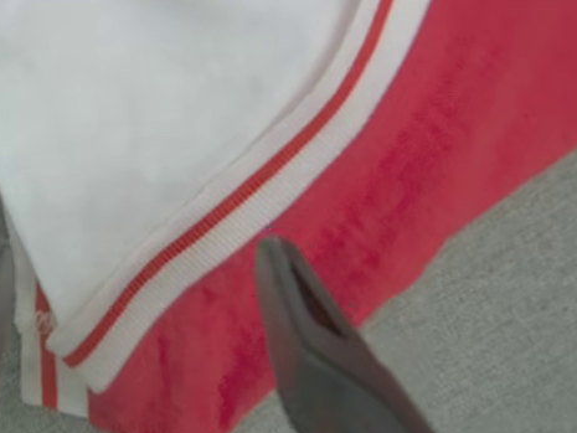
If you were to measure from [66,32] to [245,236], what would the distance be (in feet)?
0.192

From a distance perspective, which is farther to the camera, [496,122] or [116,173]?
[496,122]

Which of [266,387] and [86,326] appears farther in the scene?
[266,387]

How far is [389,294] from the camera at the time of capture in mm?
165

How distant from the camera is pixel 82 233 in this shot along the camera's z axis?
126 millimetres

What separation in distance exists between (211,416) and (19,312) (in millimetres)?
55

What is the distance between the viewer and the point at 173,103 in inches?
4.99

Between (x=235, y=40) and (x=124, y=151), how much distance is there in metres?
0.033

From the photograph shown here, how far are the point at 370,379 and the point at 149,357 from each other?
0.073m

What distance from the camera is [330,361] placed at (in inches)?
3.34

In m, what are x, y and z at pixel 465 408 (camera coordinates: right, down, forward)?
(0.048, 0.054, 0.189)

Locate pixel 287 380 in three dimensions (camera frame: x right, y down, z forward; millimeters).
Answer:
(0, 24, 93)

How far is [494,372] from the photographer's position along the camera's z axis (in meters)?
0.190

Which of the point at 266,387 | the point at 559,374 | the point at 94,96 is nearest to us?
the point at 94,96

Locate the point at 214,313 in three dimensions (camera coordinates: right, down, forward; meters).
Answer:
(-0.017, 0.023, 0.145)

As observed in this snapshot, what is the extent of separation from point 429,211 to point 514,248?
0.031 m

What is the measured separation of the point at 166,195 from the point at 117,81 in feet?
0.088

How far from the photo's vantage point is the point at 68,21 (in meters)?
0.117

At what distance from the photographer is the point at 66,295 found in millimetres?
128

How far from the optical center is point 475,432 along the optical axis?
0.637ft

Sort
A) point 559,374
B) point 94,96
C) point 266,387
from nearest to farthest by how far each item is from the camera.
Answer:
point 94,96, point 266,387, point 559,374

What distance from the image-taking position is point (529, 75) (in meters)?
0.166
